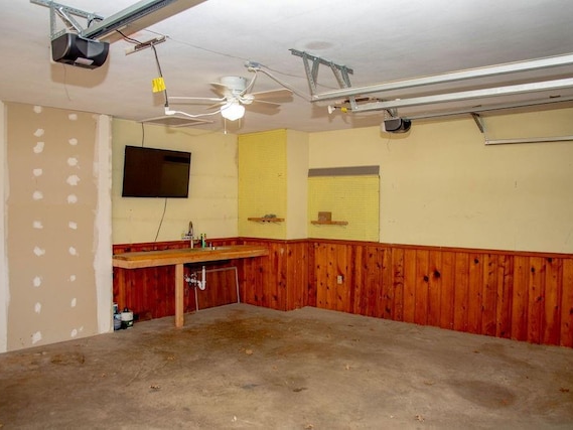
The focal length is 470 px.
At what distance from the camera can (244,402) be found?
341 cm

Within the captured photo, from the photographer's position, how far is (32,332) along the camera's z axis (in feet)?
15.3

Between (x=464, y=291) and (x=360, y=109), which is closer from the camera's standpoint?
(x=360, y=109)

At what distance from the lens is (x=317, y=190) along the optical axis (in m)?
6.54

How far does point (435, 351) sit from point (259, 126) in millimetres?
3398

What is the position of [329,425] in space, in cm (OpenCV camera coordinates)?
(28, 138, 306)

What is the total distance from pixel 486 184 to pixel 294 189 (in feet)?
8.06

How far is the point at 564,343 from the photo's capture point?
469cm

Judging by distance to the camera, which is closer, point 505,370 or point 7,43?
point 7,43

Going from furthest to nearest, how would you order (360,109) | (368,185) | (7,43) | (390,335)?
1. (368,185)
2. (390,335)
3. (360,109)
4. (7,43)

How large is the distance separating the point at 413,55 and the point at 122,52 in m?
1.94

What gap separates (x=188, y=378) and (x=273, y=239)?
2847 mm

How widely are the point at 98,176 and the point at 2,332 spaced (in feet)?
5.91

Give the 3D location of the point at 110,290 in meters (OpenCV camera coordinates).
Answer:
(-1.98, 0.85, 5.26)

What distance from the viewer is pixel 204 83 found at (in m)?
3.84

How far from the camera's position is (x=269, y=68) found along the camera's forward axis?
3422 mm

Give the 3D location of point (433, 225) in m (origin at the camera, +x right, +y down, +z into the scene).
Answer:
(1.73, 0.12, 5.50)

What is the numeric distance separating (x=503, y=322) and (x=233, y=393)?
3.09 meters

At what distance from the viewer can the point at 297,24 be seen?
2.59m

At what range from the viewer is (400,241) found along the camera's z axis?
19.0ft

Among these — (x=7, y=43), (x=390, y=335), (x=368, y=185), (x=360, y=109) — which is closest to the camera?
(x=7, y=43)

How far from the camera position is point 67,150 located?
4.91 meters

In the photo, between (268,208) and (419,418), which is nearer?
(419,418)
